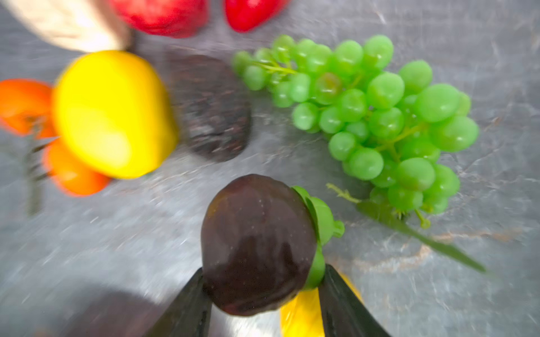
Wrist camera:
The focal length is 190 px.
Is the lemon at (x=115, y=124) positioned on the right or on the left of the dark fruit at (x=257, y=233), as seen in the image? Answer: left
Does the width of the dark fruit at (x=257, y=233) exceed 30 mm? (Y/N) Answer: Y
To put the dark fruit at (x=257, y=233) at the lemon, which way in the frame must it move? Answer with up or down. Answer: up
What is the depth of the lemon relative to the dark fruit at (x=257, y=233), as seen from the camera: closer or farther? Answer: farther
